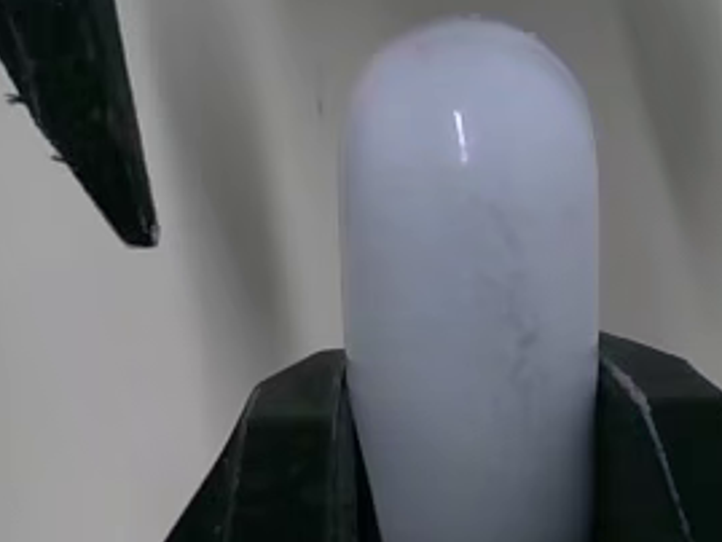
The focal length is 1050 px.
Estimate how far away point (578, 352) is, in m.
0.080
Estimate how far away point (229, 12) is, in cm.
18.9
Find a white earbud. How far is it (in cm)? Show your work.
Location: (471, 175)
Edges: (347, 326), (597, 326)
Size in the image = 597 - 347 = 250 px
Actual size ≈ 1.9 cm
Depth = focal length * actual size / size in the image = 1050 * 1.9 / 250 = 8.0 cm
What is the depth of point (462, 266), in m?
0.076
